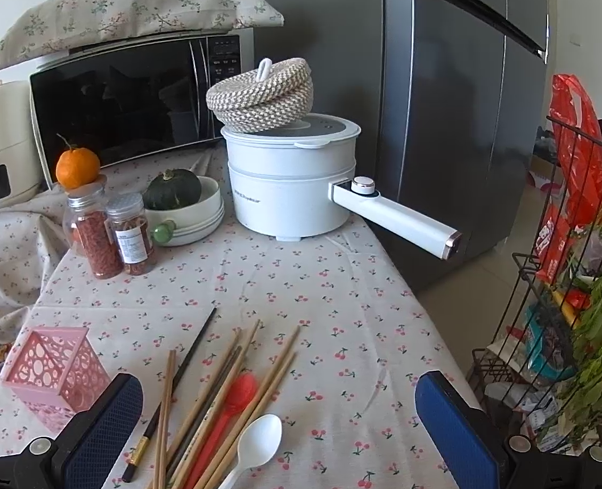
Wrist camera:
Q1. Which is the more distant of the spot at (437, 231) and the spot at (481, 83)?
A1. the spot at (481, 83)

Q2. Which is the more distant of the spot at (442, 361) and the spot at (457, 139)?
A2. the spot at (457, 139)

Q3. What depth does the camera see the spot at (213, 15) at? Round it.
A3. 21 inches

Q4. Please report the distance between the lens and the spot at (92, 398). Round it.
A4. 9 inches

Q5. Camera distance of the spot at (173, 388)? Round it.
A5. 12 inches

